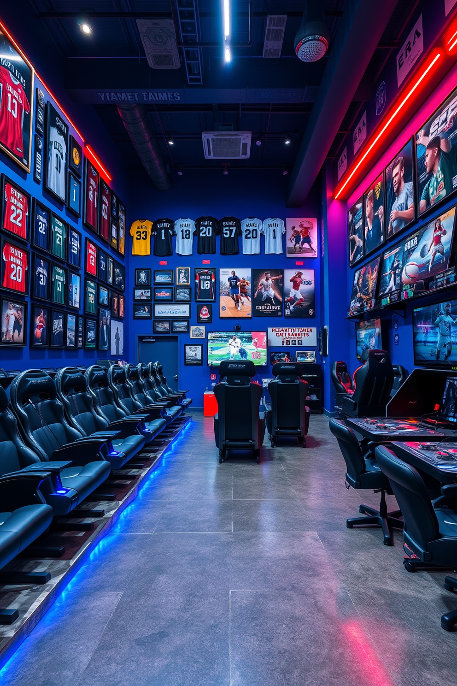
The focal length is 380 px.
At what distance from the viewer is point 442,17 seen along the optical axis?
4.27 meters

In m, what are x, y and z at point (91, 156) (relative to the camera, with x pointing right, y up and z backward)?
(-2.71, 3.69, -7.56)

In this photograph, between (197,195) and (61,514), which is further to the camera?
(197,195)

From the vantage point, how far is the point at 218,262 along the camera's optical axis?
10.2 m

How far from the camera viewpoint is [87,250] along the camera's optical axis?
23.4 ft

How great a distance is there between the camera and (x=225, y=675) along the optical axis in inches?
60.6

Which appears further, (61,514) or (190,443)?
(190,443)

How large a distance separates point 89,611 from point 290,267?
921cm

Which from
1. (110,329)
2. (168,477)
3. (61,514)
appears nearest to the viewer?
(61,514)

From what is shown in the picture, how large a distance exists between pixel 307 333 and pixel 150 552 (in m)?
8.06

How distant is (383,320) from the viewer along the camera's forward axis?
672 centimetres

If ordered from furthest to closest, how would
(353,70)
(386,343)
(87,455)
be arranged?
(386,343) → (353,70) → (87,455)

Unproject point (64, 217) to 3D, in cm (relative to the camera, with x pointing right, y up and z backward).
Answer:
(-265, 203, -616)

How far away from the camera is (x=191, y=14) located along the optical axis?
5.21m

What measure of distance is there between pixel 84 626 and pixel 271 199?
10208mm

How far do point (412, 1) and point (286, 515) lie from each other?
6.64 meters

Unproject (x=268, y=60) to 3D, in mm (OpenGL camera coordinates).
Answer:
(659, 4612, -6223)

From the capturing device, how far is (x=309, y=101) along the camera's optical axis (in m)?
6.62

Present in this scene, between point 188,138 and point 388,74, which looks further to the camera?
point 188,138

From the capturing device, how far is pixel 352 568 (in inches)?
94.0

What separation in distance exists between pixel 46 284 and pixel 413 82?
575cm

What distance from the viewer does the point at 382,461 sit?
2.08 m

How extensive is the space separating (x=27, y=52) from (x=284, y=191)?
673 cm
